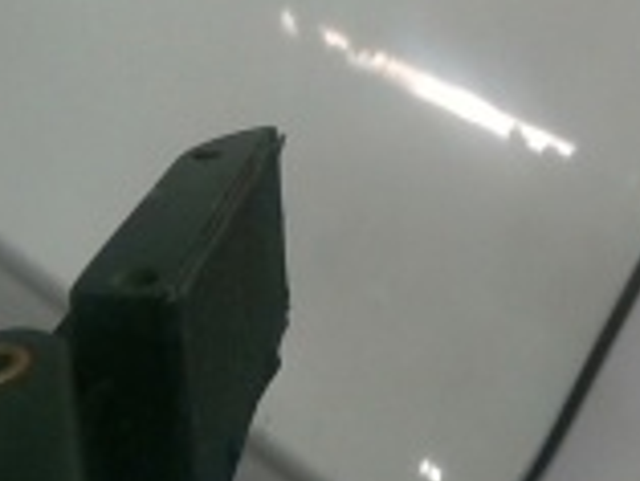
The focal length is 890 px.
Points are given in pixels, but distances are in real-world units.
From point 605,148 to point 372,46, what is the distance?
0.065 meters

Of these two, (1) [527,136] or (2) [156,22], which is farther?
(2) [156,22]

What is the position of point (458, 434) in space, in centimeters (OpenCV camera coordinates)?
(3.2, 4.3, 20.3)

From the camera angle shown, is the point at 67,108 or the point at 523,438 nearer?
the point at 523,438

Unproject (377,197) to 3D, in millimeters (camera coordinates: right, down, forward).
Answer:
(15, -11, 218)

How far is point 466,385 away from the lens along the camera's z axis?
204mm

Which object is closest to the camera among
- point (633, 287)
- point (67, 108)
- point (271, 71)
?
point (633, 287)

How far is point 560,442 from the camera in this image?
0.644 ft

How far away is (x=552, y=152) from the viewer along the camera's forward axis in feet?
0.664

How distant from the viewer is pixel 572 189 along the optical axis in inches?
7.85

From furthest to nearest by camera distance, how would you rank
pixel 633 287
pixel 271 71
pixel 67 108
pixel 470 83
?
1. pixel 67 108
2. pixel 271 71
3. pixel 470 83
4. pixel 633 287

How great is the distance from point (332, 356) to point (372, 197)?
3.9cm

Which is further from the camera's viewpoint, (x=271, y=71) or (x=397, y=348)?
(x=271, y=71)

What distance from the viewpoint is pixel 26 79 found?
0.265 m

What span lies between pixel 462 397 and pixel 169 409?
0.138 meters

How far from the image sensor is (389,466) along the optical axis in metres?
0.209

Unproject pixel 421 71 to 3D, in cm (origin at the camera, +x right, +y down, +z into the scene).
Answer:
(2.6, -4.2, 21.8)

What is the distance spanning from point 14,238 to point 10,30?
0.062 metres

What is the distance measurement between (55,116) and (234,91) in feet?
0.181

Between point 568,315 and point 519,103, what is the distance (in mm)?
51

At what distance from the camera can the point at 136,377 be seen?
7.5 centimetres

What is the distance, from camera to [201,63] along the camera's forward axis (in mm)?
243

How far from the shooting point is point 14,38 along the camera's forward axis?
0.269 meters
